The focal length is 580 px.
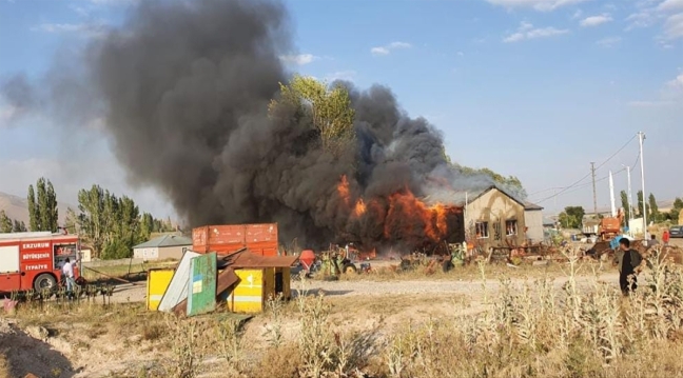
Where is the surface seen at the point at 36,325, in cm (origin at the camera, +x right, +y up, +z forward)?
(-792, -356, 1507)

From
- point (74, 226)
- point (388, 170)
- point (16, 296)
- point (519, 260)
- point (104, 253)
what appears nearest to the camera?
point (16, 296)

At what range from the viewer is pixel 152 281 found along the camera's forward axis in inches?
677

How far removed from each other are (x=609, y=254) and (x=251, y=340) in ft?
62.2

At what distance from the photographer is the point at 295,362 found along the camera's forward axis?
8.83 metres

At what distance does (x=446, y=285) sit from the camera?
69.4ft

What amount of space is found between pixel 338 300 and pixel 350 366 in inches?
323

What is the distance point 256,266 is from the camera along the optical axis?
16.0m

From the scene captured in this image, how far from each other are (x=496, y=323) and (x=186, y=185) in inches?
1677

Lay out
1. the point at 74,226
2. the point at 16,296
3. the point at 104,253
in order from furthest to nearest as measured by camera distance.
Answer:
the point at 74,226
the point at 104,253
the point at 16,296

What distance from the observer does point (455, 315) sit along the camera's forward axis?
385 inches

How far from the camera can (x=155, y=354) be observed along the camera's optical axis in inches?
524

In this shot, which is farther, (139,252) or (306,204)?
(139,252)

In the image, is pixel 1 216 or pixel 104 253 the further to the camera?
pixel 1 216

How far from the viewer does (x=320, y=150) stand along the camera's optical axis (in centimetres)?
4790

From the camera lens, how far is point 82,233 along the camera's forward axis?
7550 cm

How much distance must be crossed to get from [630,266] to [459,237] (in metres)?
29.2

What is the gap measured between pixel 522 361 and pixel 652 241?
85.0 ft

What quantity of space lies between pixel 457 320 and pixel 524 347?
54.3 inches

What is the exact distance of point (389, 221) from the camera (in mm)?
41377

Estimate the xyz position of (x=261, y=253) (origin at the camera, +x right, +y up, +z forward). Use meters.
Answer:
(-4.02, -3.25, 29.30)

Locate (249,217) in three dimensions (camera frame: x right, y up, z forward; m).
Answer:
(-7.54, -2.33, 47.44)

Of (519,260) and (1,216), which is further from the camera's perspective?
(1,216)
